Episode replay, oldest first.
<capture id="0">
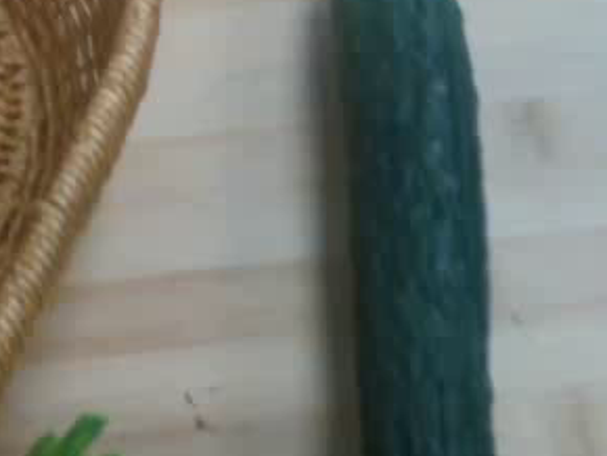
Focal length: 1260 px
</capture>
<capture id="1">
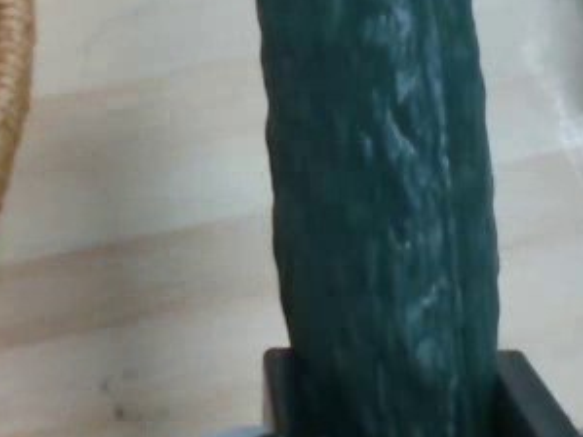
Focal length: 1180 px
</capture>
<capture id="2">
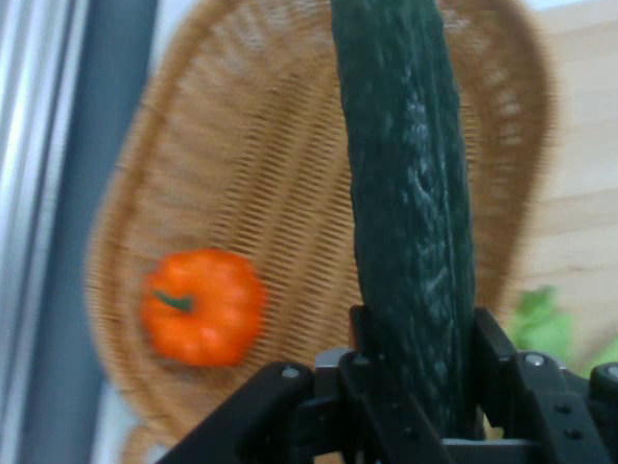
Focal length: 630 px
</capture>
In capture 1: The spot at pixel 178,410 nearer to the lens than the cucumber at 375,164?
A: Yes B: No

B

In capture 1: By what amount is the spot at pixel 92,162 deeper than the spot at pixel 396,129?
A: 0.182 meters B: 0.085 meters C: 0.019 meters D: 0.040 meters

A

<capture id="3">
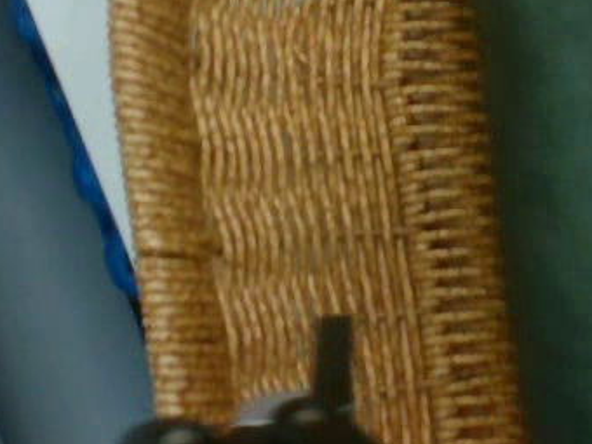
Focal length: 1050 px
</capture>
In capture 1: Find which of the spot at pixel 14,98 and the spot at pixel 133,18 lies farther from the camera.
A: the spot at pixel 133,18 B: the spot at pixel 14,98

A

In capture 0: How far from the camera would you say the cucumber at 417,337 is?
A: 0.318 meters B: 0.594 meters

A

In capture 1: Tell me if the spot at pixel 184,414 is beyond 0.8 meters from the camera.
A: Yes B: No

B

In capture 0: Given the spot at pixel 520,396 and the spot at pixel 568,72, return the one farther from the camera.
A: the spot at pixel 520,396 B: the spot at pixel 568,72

B

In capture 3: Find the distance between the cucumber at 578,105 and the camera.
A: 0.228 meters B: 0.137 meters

A

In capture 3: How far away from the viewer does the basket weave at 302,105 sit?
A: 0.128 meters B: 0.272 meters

B

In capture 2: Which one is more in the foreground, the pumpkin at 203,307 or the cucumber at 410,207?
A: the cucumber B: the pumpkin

A

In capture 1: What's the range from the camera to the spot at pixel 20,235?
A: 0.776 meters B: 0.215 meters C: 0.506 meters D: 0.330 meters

D

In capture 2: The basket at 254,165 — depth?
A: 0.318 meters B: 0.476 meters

B

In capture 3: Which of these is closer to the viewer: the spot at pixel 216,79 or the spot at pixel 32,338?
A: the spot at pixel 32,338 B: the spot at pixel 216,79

B

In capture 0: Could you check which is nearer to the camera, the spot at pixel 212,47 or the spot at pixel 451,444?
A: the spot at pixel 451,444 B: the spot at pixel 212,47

A

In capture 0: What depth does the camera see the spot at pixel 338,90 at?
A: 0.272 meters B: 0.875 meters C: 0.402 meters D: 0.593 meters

C

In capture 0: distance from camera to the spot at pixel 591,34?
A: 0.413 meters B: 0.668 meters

A

